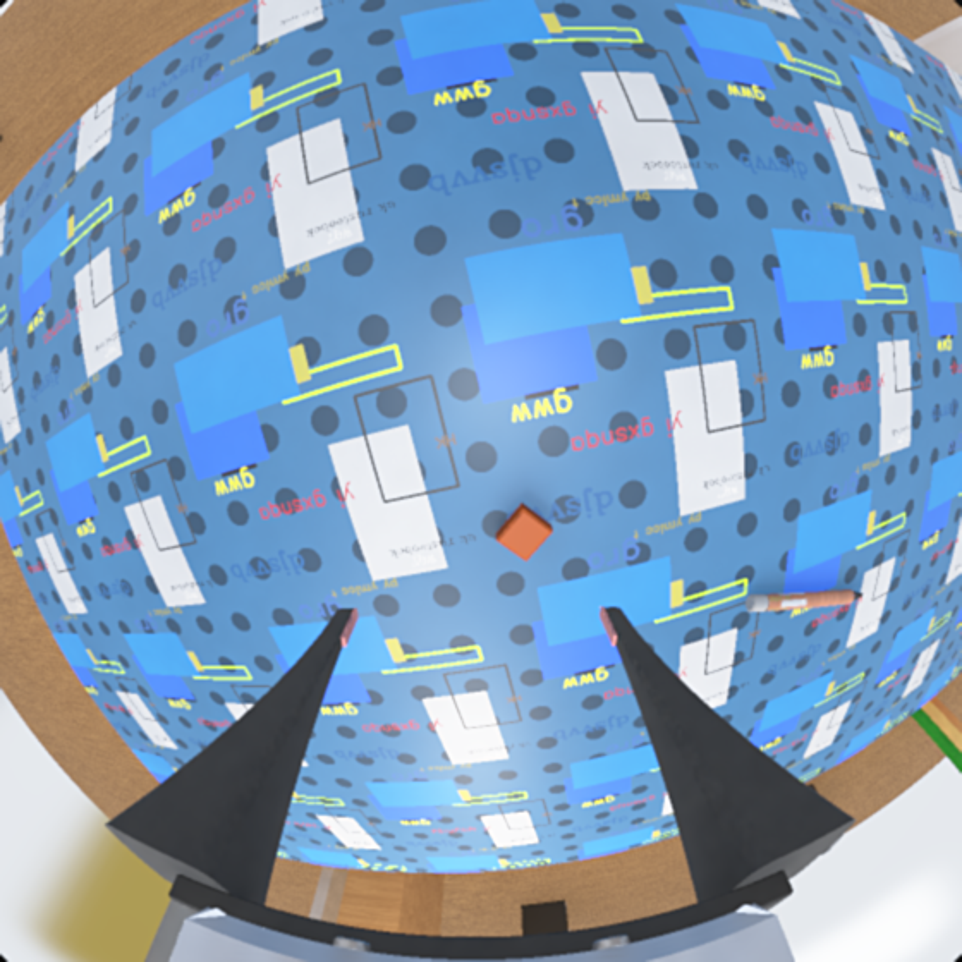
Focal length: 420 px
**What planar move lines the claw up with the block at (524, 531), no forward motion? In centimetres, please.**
right by 2.2 cm, up by 0.2 cm

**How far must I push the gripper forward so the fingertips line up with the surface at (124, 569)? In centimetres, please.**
8.3 cm

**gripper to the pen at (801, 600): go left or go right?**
right

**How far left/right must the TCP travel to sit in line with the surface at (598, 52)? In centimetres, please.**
right by 6.4 cm

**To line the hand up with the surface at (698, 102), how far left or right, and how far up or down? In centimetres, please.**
right by 11.9 cm, up by 23.8 cm

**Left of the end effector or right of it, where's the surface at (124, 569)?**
left

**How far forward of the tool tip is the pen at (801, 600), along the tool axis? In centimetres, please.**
6.3 cm

